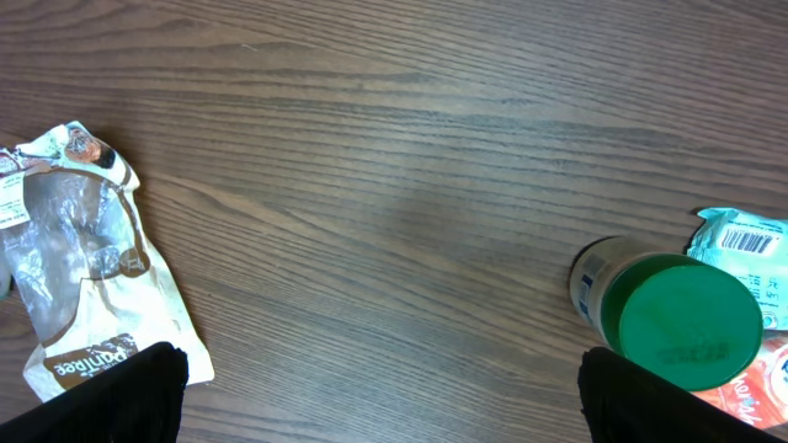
To reach the smaller tissue pack, what x, y, z offset in centimeters should be added to the fingertip position? Axes are the camera's: x right, y up, z forward.
Answer:
(21.7, 2.0, 15.0)
Relative to the point where the closed fingertips meet, find the position of the green-lidded jar along the camera axes x right, y up, z forward. Give the answer in centimeters.
Answer:
(13.8, -1.0, 9.9)
